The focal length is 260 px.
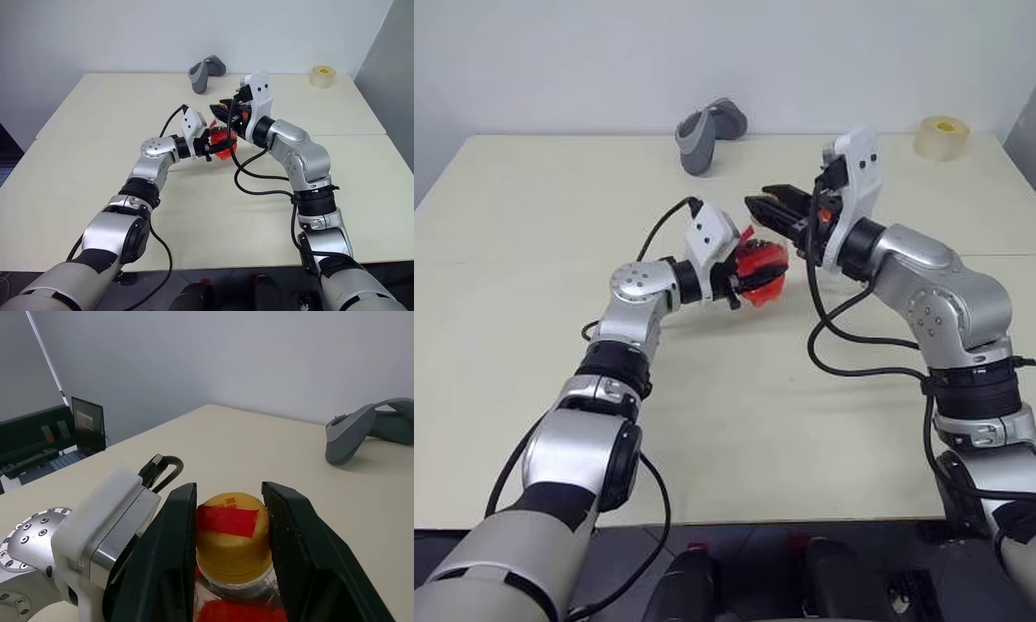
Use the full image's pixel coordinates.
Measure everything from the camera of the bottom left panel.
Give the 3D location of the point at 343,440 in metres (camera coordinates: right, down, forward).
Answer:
(0.217, -0.040, 0.398)

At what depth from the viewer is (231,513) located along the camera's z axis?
0.087m

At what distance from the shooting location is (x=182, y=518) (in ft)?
0.230

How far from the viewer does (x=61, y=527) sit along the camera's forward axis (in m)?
0.104

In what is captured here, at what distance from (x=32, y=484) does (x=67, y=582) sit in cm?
54.5

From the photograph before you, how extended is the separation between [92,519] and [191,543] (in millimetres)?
58

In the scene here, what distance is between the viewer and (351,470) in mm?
427

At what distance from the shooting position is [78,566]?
0.107 meters

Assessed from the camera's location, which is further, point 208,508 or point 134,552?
point 208,508

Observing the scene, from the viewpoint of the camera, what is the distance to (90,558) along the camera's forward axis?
0.338 feet

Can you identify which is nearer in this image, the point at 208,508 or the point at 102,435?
the point at 208,508

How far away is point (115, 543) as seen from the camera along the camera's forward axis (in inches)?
4.20

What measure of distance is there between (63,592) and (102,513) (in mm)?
85

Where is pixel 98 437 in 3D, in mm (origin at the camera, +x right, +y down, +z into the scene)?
(-350, -93, 841)

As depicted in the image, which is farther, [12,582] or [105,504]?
[12,582]

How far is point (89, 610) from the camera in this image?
13.3 centimetres

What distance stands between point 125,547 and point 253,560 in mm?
55
